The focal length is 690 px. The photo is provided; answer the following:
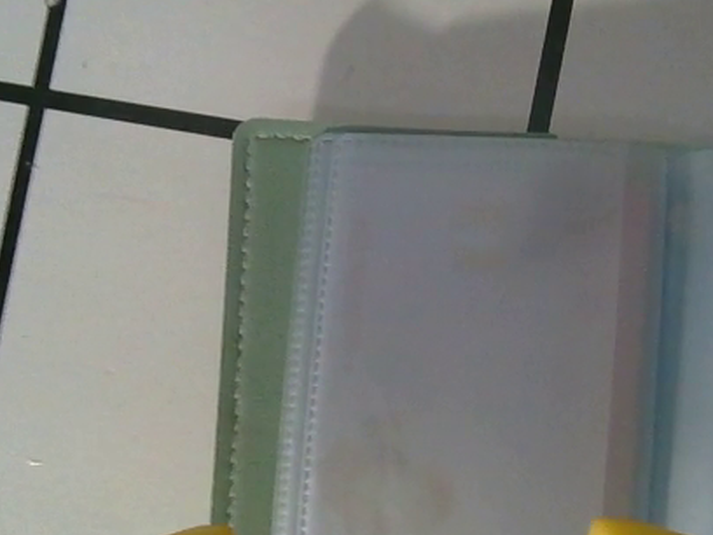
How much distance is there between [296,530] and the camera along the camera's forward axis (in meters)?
0.122

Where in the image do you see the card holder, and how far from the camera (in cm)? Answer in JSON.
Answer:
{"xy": [448, 404], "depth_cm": 11.8}

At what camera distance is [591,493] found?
11.3 centimetres

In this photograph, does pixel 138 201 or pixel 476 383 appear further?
pixel 138 201

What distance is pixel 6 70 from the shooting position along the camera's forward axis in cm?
14.7

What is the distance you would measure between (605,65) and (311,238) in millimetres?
63

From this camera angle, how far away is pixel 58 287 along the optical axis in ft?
0.463

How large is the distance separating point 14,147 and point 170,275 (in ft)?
0.141

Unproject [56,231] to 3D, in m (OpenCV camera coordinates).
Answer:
(-0.060, -0.007, 0.142)

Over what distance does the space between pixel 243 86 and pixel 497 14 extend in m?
0.050

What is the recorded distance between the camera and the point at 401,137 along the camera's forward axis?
127mm

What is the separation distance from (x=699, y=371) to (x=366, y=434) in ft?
0.193

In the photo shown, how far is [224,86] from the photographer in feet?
0.456

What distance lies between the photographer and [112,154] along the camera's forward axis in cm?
14.2

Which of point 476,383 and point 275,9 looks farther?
point 275,9

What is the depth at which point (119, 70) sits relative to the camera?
0.469 feet

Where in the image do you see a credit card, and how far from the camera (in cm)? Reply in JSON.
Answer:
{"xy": [430, 458], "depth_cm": 11.7}

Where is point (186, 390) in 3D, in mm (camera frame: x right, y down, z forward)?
(-33, 24, 134)
